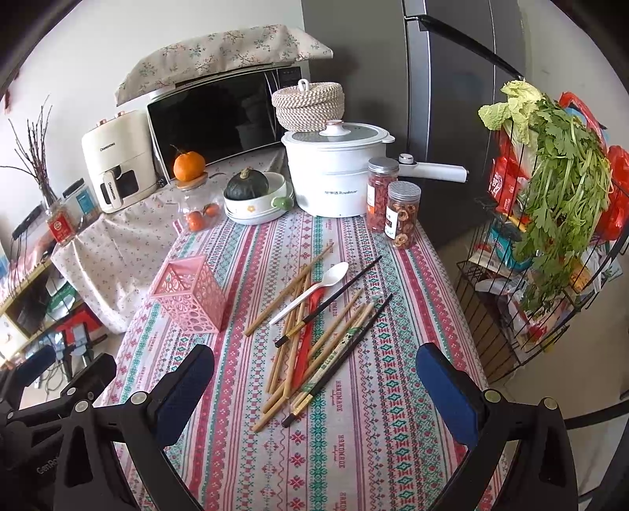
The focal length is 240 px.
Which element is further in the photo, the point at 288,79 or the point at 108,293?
the point at 108,293

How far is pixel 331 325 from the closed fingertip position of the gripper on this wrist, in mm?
207

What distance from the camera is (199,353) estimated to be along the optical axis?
0.302 ft

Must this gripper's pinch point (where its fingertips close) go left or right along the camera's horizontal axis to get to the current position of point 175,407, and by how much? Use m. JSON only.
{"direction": "left", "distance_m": 0.053}

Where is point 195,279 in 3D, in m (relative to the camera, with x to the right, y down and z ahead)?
(-0.157, 0.004, 0.287)

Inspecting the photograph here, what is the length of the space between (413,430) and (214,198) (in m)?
0.618

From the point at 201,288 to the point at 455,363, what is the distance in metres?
0.350

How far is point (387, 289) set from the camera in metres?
0.375

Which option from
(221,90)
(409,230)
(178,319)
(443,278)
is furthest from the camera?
(221,90)

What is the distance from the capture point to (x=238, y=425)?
0.242 metres

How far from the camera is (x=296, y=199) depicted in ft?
1.928

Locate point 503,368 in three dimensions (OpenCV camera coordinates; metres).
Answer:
(0.413, 0.202, 0.387)

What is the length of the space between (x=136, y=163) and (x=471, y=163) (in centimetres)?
107.4

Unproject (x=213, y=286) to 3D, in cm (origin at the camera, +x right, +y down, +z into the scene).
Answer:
(-15.6, 1.5, 34.3)

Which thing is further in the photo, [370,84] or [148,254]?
[148,254]

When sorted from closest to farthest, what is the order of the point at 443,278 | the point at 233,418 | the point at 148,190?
the point at 233,418, the point at 443,278, the point at 148,190

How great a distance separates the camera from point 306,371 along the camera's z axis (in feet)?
0.939

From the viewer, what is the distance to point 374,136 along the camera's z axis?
1.344ft

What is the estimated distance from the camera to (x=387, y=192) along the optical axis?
412mm

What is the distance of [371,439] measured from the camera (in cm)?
21.9

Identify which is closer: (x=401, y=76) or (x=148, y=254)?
(x=401, y=76)

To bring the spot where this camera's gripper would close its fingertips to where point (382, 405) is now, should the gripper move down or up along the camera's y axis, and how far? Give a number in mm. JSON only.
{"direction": "down", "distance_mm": 115}

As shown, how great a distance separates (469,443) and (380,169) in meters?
0.416

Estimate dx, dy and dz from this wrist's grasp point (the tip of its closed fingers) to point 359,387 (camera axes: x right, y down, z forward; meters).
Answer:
(0.052, 0.098, 0.140)

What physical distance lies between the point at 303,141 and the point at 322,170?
0.070 m

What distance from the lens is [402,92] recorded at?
470 mm

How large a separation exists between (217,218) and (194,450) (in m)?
0.526
